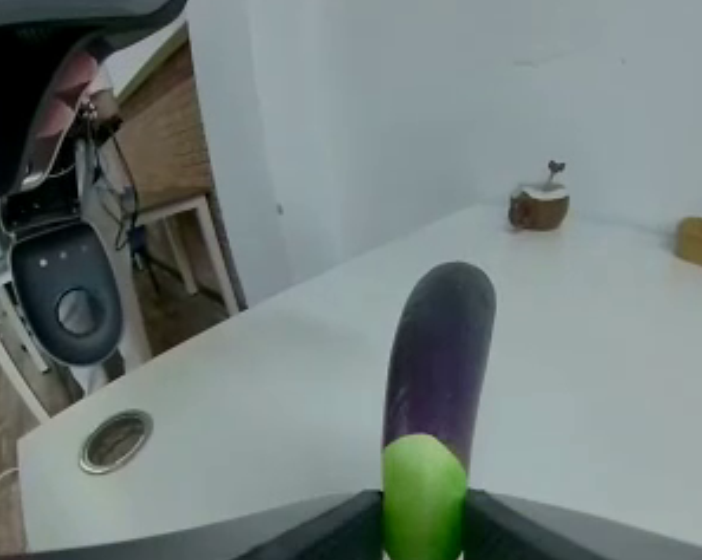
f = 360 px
1. At what distance from the camera does the spot at (689,121) appear (mm)? Answer in JSON.
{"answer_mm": 385}
2. Range to the spot at (525,483) (mm)? Answer in JSON.
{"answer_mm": 167}
3. How much farther than the spot at (570,466) is the spot at (135,461) from the camera (mm)? Answer in JSON.
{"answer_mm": 63}
4. Looking at this photo, what's the depth of the spot at (348,41) (mm)? Answer in JSON.
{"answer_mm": 850}
5. How far away from the viewer does the spot at (263,249) sit (mm)? Answer in JSON.
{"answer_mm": 1166}
6. What depth would a depth sensor at the camera report for the spot at (232,287) (mm)? Answer in JSON.
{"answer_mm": 2086}
7. Judging from the image, how far is the spot at (135,461) from the spot at (348,41) (mm)? Answer in JSON.
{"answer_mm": 974}
